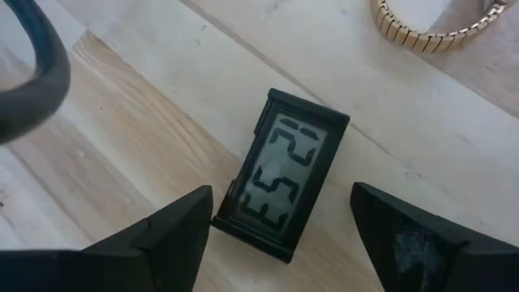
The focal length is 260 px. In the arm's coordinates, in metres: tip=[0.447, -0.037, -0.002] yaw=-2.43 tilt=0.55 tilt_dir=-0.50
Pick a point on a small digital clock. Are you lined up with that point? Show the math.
Small digital clock: at (282, 175)
Where the gripper would land: (285, 194)
Gap right in the picture ≈ -0.001 m
Gap up in the picture ≈ 0.007 m
Picture right, in the arm's axes = (cos(yaw), sin(yaw)) = (cos(-2.43), sin(-2.43)) = (-0.757, -0.653)
Picture up, in the arm's axes = (-sin(yaw), cos(yaw)) = (0.653, -0.757)
Move = gap right * picture right + gap up * picture up = -0.001 * (-0.757, -0.653) + 0.007 * (0.653, -0.757) = (0.005, -0.005) m
Target = tip + move = (0.447, -0.037) + (0.005, -0.005) = (0.452, -0.042) m
Length of the move = sqrt(0.005^2 + (-0.005)^2) = 0.007 m
Lined up (within 0.02 m)? 0.007 < 0.02, so yes
